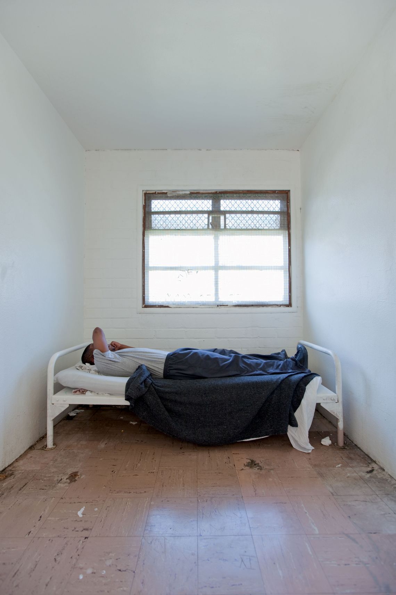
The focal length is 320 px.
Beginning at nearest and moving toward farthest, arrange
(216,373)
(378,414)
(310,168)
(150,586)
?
(150,586) → (378,414) → (216,373) → (310,168)

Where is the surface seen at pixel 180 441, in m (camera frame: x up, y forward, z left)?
(-1.11, 2.51, 0.14)

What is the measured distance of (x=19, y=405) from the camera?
2.29 meters

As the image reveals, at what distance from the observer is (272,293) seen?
3547 mm

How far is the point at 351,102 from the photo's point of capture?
7.97 feet

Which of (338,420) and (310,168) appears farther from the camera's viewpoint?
(310,168)

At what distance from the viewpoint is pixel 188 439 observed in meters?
2.35

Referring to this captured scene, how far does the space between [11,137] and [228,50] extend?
1572 mm

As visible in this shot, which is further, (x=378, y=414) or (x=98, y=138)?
(x=98, y=138)

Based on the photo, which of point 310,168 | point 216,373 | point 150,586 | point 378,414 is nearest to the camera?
point 150,586

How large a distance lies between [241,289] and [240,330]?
17.7 inches

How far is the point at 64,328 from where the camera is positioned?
303cm

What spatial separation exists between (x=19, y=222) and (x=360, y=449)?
2.93 m

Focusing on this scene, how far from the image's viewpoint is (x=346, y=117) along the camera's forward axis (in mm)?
2510

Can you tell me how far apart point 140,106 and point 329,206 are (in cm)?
185

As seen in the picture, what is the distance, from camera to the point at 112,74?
2375mm

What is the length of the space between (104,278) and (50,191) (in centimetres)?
107

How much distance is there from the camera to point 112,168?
3.56m

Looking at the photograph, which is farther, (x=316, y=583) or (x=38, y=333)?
(x=38, y=333)

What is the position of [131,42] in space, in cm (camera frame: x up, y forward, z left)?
(164, 208, 43)

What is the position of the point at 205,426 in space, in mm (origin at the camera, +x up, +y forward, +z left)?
(-930, 2340, -51)

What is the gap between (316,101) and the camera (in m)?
2.73

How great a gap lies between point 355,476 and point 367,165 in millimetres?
2027
